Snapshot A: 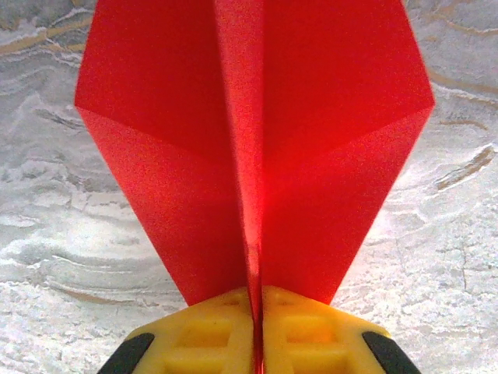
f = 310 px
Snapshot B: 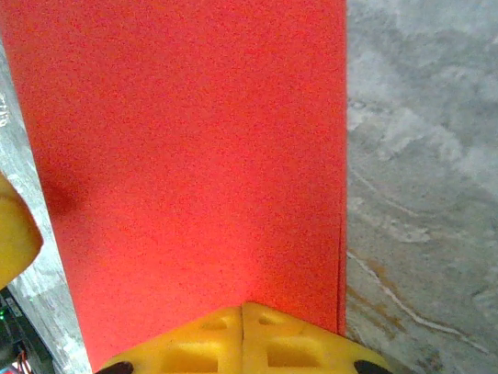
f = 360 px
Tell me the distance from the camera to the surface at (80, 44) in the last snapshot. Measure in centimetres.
Roughly 10.0 cm.

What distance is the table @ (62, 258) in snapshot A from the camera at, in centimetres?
The table @ (62, 258) in snapshot A sits about 9.7 cm away.

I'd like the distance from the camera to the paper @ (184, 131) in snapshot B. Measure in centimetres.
Maybe 8.4 cm.

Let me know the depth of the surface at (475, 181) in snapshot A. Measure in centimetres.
About 10.9 cm.

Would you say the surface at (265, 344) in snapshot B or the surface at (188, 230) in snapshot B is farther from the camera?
I'd go with the surface at (188, 230) in snapshot B.

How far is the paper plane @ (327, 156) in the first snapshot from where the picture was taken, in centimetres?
It's 6.7 cm away.

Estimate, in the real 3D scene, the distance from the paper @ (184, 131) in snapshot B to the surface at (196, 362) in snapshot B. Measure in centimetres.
Somewhere around 5.0 cm.

